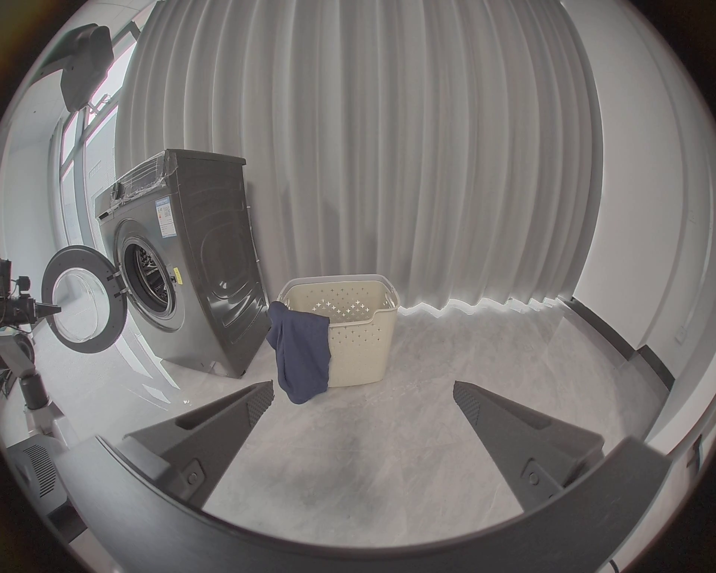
Operator: Need depth of the spot at pixel (394, 334) from the camera. Answer in millimetres. No need to be exact.
Robot: Around 966 millimetres.
Operator: distance the spot at pixel (396, 265) and the spot at pixel (288, 390)
Answer in millimetres. No need to be exact.
Robot: Around 789 millimetres.
Operator: By what amount is the spot at pixel (396, 265) deeper than the spot at pixel (300, 429)? Answer in millimetres. No need to be exact.
Robot: Around 507 millimetres.
Operator: Which is farther away in this picture, the spot at pixel (490, 374) or the spot at pixel (288, 390)?
Robot: The spot at pixel (490, 374).
Operator: Along the viewing direction, how far away is the spot at pixel (483, 131)? Answer in millimetres. No need to be exact.
Robot: Around 695 millimetres.
Operator: what is distance of the spot at pixel (432, 164) to the camera
Answer in millimetres. No need to be exact.
Robot: Around 775 millimetres.
Operator: Distance from the spot at pixel (432, 164) to the spot at pixel (300, 429)? Answer in millimetres. No need to be exact.
Robot: Around 1190 millimetres.
